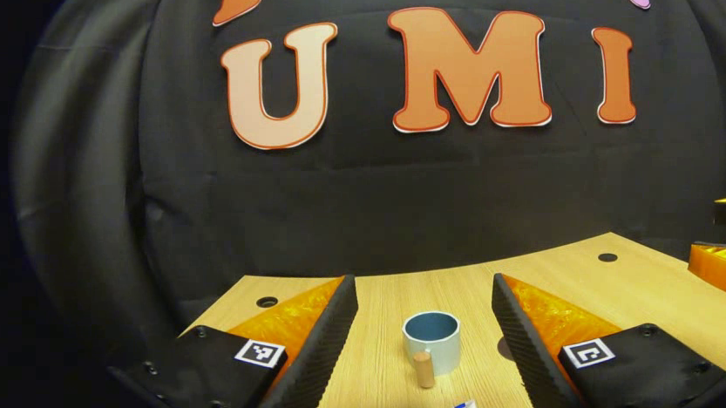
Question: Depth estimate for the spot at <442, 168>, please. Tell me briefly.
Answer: The spot at <442, 168> sits about 659 mm away.

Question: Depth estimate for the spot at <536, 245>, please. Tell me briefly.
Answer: The spot at <536, 245> sits about 692 mm away.

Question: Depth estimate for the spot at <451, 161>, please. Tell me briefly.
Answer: The spot at <451, 161> sits about 652 mm away.

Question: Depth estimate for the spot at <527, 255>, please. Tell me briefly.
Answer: The spot at <527, 255> sits about 683 mm away.

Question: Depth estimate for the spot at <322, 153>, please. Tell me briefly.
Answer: The spot at <322, 153> sits about 676 mm away.

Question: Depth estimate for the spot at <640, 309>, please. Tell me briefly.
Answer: The spot at <640, 309> sits about 298 mm away.

